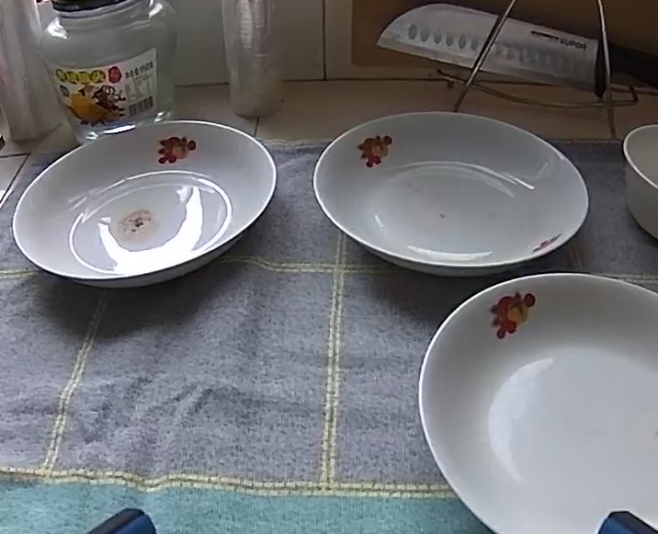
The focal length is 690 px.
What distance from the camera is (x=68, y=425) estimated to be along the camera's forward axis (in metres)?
0.343

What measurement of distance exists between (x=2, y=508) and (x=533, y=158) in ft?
1.359

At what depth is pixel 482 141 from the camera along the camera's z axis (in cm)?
50.7

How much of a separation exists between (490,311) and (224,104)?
0.354 metres

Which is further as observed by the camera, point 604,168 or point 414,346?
point 604,168

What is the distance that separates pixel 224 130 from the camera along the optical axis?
50.8 cm

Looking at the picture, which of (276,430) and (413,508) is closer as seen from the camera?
(413,508)

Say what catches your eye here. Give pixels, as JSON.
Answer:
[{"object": "wire rack", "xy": [602, 28]}]

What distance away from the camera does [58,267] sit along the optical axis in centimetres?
41.5

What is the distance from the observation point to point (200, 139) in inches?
20.29

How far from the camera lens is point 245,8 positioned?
1.746ft

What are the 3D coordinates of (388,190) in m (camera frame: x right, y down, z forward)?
(0.042, -0.055, 0.489)

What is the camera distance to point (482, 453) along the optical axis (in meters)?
0.316

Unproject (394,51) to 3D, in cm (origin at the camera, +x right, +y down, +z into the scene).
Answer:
(5.0, -17.4, 53.2)

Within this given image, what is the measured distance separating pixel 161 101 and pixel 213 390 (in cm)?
30.8

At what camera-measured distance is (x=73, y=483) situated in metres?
0.315

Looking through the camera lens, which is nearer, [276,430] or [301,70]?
[276,430]

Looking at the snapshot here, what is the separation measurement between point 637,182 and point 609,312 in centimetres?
11.2
